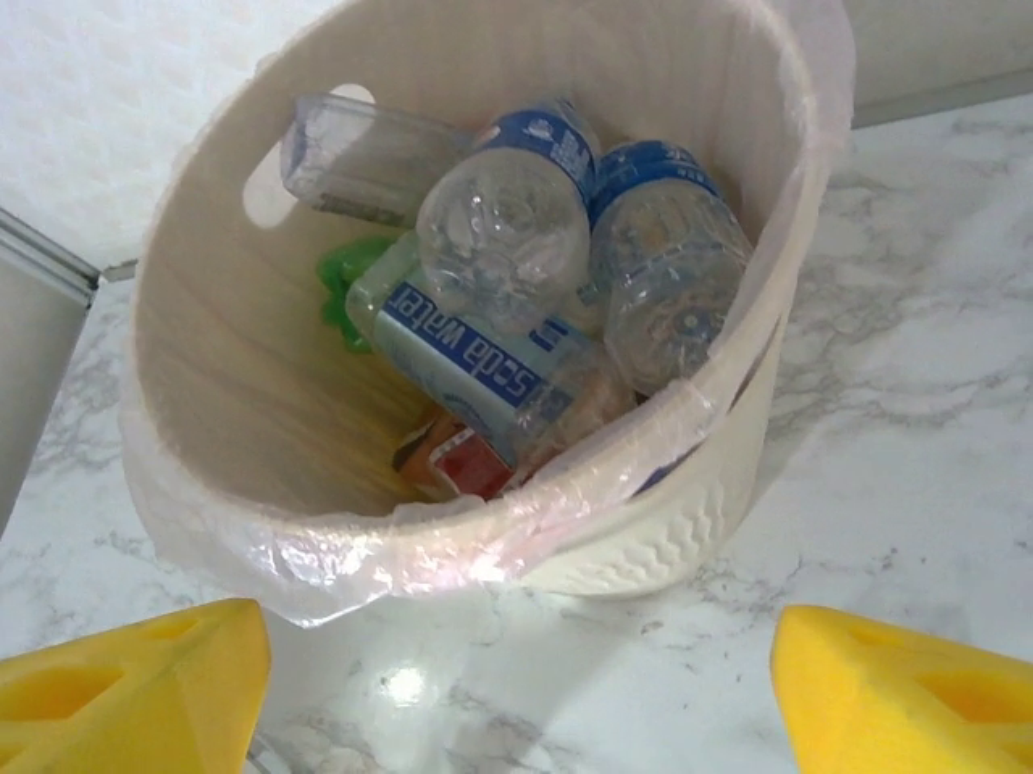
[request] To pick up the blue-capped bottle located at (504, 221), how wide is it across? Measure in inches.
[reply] It's about 2.4 in across.
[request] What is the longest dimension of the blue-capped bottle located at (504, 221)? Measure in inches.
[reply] Somewhere around 3.5 in.
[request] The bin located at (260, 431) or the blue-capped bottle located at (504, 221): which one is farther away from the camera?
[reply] That's the bin.
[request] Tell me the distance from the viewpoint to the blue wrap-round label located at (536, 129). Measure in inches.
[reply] The camera is 9.9 in from the blue wrap-round label located at (536, 129).
